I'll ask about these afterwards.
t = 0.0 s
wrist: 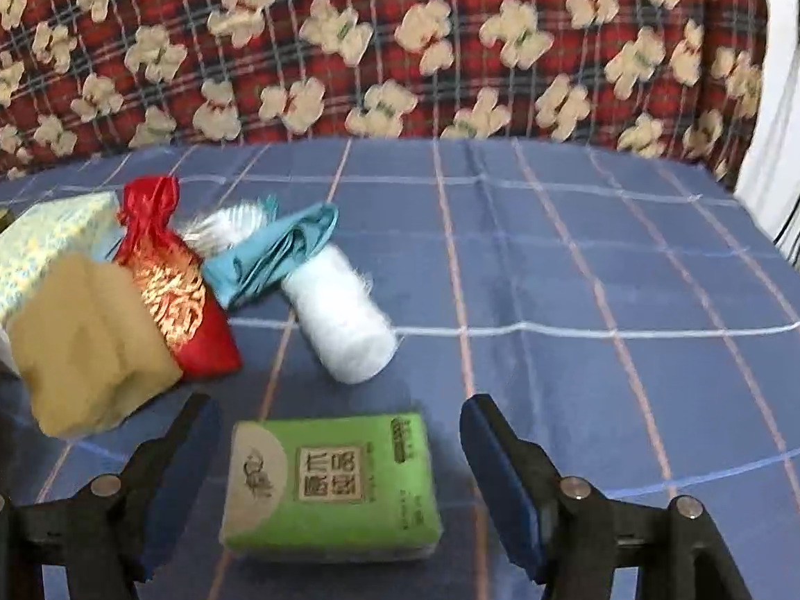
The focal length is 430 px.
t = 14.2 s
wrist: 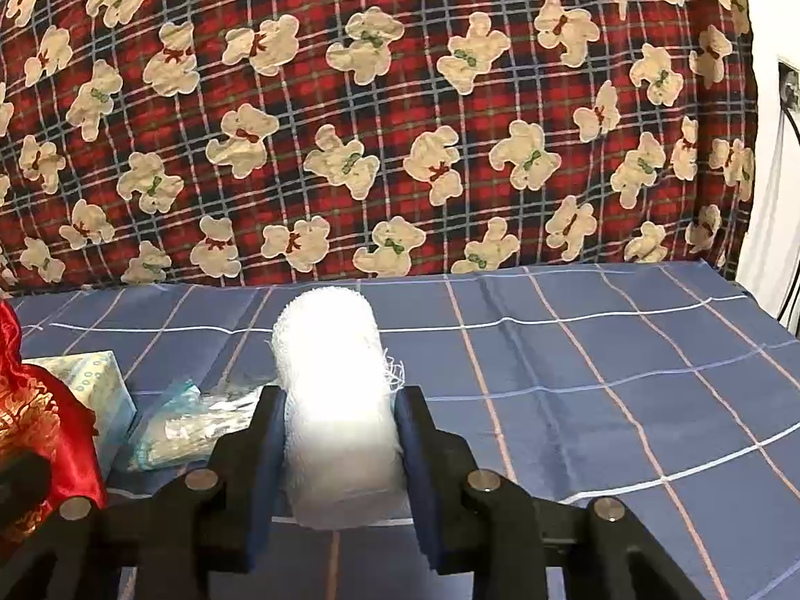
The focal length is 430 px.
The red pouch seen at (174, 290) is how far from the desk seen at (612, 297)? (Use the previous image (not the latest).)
9.4 inches
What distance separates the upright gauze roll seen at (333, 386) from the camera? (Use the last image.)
4.5 inches
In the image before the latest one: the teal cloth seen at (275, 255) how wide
1.1 inches
